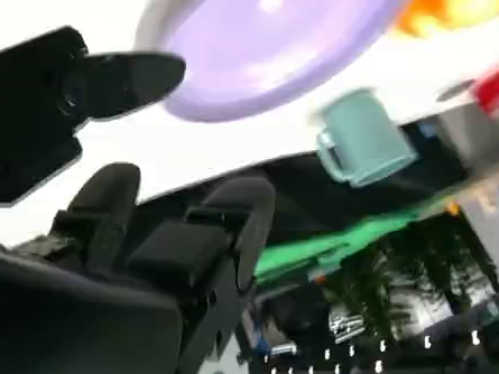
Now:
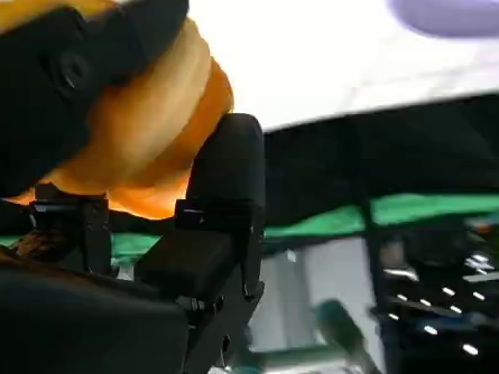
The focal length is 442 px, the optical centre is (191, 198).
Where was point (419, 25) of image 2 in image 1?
[185, 113]
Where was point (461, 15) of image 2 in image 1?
[208, 106]
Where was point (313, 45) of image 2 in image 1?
[129, 134]
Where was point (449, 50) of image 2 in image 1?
[222, 131]
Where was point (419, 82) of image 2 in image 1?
[214, 155]
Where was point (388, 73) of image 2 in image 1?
[189, 150]
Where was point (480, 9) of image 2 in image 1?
[218, 102]
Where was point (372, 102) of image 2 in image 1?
[189, 175]
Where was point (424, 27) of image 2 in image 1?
[188, 114]
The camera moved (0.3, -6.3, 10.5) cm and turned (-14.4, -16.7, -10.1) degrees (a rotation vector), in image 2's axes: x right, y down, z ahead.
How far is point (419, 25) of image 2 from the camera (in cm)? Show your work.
In image 1: (185, 113)
Lens distortion: small
Corrected for the turn = (185, 113) rotated by (14.4, 16.7, 10.1) degrees = (351, -6)
Parallax in x = 351 − 419 = -68 px
Pixels from centre = 351 − 191 = 160 px
Depth = (focal length × move right − pixels from centre × move ahead) ÷ parallax = (442 × 0.3 − 160 × 10.5) ÷ (-68) = (132.6 − 1680) ÷ (-68) = -1547.4 ÷ (-68) = 22.8 cm
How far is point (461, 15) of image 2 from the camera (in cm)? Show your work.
In image 1: (208, 106)
Lens distortion: small
Corrected for the turn = (208, 106) rotated by (14.4, 16.7, 10.1) degrees = (380, -12)
Parallax in x = 380 − 461 = -81 px
Pixels from centre = 380 − 191 = 189 px
Depth = (focal length × move right − pixels from centre × move ahead) ÷ parallax = (442 × 0.3 − 189 × 10.5) ÷ (-81) = (132.6 − 1984.5) ÷ (-81) = -1851.9 ÷ (-81) = 22.9 cm
